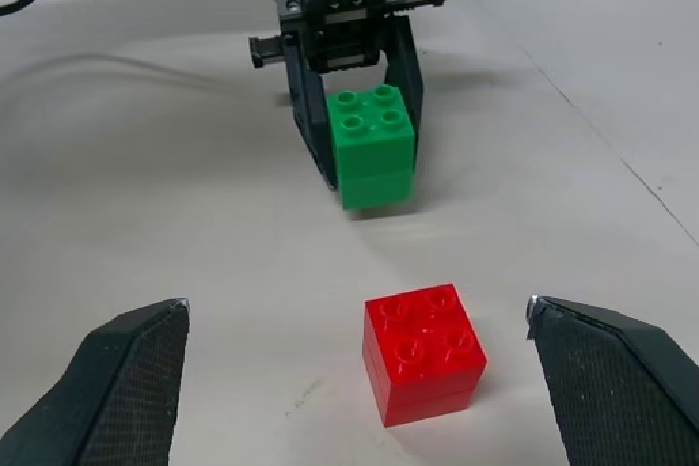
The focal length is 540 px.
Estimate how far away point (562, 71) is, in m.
0.304
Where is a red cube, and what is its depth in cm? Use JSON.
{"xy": [425, 357], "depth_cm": 15.7}
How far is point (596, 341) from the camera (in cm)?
8.0
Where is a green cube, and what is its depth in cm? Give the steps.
Location: (371, 122)
Edges: (367, 91), (382, 204)
Span in the image = sqrt((382 - 367)^2 + (204 - 91)^2) = 114 px
Real span: about 4.6 cm
Distance from the camera = focal length * real span / span in the image = 540 * 4.6 / 114 = 21.8 cm
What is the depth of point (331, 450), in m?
0.177
